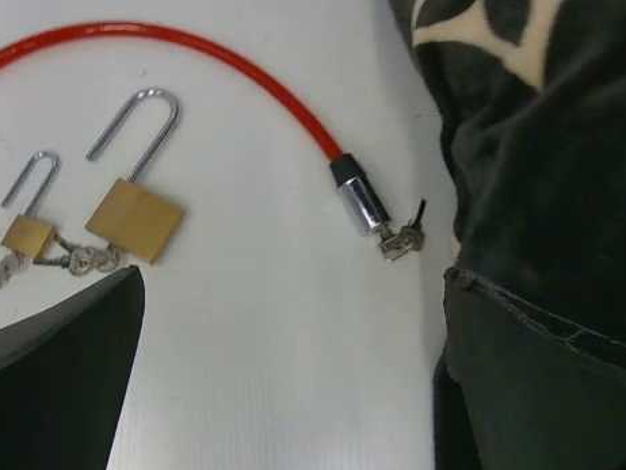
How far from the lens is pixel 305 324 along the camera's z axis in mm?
371

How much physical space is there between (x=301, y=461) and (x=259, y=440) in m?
0.030

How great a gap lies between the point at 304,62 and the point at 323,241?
154 millimetres

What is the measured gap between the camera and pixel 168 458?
0.342 metres

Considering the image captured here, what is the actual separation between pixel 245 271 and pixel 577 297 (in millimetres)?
218

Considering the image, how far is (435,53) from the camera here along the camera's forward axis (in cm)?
32.5

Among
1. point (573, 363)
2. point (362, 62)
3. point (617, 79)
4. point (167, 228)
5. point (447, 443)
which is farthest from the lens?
point (362, 62)

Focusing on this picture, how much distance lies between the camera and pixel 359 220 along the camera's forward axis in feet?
1.249

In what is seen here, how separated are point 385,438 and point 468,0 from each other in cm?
27.4

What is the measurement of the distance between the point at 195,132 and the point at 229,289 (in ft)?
0.420

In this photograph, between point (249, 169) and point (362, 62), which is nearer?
point (249, 169)

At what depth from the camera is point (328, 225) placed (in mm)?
392

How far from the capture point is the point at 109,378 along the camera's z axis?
121mm

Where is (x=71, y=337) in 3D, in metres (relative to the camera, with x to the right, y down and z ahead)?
(-0.046, 0.020, 0.100)

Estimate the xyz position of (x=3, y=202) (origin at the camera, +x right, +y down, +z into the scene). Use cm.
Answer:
(-23.0, -2.4, 38.3)

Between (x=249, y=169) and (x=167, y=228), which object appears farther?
(x=249, y=169)

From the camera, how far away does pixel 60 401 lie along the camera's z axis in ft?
0.318

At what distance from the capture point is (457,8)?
30.1 cm

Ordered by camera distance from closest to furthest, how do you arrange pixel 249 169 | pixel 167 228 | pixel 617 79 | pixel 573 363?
1. pixel 573 363
2. pixel 617 79
3. pixel 167 228
4. pixel 249 169

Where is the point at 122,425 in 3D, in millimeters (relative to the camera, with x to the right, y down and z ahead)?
(-125, 125, 346)

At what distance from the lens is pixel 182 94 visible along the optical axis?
1.375 feet

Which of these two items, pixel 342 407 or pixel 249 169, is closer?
pixel 342 407
